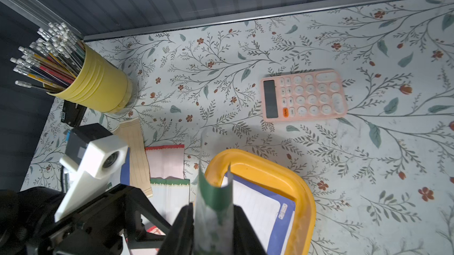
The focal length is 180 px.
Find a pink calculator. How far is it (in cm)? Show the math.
Pixel: (300, 97)
Edge pixels: (301, 73), (306, 120)
Apparent size = √((306 - 301)² + (120 - 73)²) = 47 px
Actual size ≈ 8.6 cm
Depth = focal length × actual size / apparent size = 180 × 8.6 / 47 = 32.9 cm
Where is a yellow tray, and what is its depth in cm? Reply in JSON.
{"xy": [261, 171], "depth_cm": 32.3}
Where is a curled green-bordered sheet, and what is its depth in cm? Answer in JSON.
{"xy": [213, 248], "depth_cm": 7.1}
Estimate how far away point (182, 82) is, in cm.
44.4
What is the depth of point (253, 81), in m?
0.387
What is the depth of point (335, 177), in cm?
29.4
